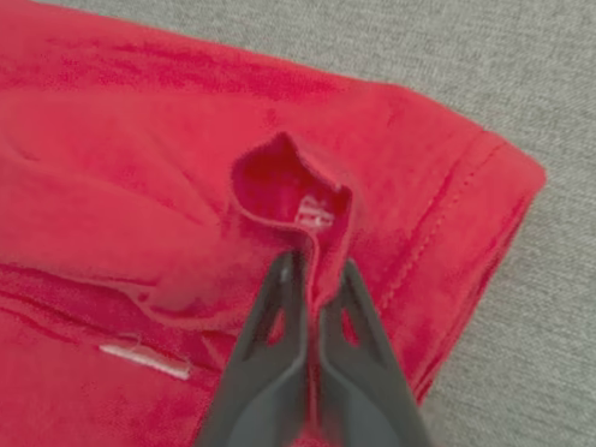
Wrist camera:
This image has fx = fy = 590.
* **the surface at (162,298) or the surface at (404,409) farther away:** the surface at (162,298)
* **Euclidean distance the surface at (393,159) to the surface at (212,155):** 5 centimeters
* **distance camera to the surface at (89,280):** 15 centimeters
